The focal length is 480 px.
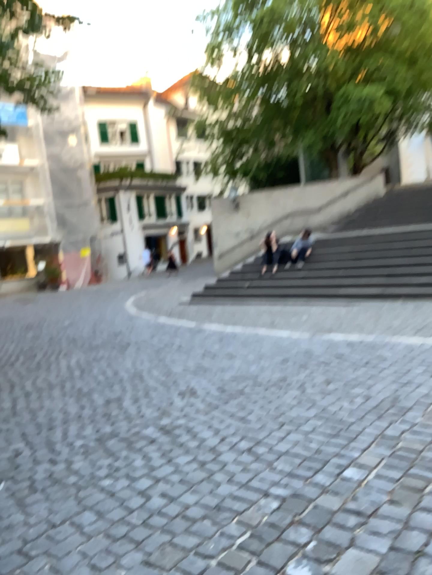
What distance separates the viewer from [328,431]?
131 inches

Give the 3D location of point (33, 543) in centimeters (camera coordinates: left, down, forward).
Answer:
(90, 130, 239)

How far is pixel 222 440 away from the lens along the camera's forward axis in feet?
11.0

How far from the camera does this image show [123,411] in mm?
4258

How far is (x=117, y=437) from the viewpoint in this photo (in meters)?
3.64

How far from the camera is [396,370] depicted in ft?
15.2

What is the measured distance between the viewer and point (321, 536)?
218 cm

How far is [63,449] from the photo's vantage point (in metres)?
3.56

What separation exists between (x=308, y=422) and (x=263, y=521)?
49.7 inches

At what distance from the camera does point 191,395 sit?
4.48 metres

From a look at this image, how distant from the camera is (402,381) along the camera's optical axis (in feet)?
14.1

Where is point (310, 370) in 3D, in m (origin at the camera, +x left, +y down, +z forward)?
(-0.97, 0.91, 4.91)

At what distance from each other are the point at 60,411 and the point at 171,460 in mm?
1772

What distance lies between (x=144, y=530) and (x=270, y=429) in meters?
1.32

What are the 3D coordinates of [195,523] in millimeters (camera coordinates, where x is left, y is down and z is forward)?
(96, 1204, 2396)

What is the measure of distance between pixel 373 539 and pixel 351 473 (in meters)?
0.60
